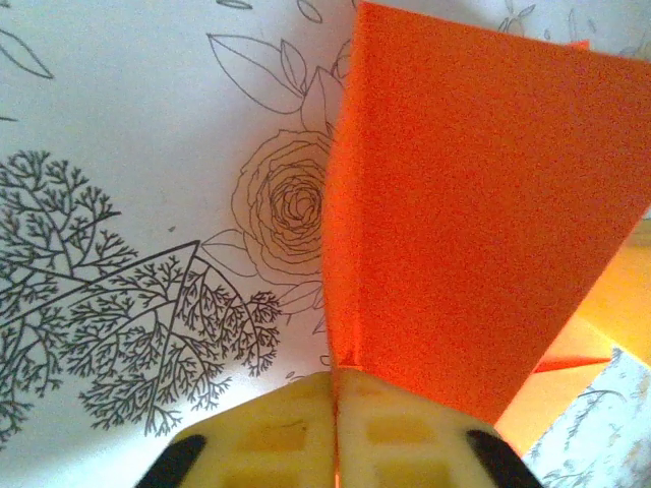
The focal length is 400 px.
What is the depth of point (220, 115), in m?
0.090
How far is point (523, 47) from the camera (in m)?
0.084
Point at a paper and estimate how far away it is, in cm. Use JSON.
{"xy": [173, 102], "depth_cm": 8.5}
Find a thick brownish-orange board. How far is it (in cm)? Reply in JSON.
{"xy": [489, 183], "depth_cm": 8.8}
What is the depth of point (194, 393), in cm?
9.8
